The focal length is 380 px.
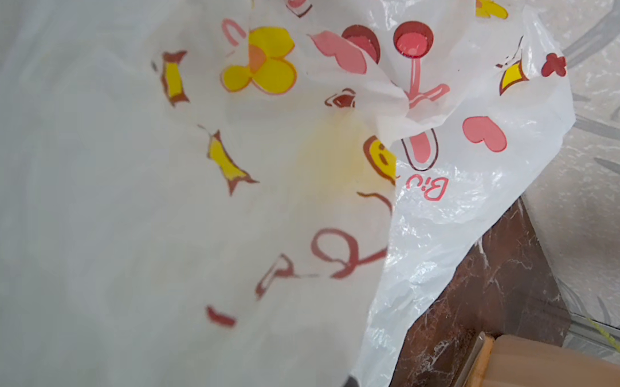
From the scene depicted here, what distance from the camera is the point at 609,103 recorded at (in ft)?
1.28

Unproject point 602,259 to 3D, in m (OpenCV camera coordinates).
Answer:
(0.473, 0.099, 0.597)

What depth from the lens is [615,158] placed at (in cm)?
43.7

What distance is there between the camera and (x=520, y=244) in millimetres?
551

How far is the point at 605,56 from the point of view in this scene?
35.5 centimetres

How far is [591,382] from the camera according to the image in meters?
0.42

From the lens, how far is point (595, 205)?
51.4cm

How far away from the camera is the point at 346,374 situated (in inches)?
3.70

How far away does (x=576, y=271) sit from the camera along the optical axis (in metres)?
0.67

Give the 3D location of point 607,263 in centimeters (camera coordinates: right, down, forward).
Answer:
(48.4, 10.6, 60.0)

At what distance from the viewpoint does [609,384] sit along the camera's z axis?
1.344 feet

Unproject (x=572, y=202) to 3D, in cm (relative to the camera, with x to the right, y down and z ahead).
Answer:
(38.3, 1.2, 53.8)
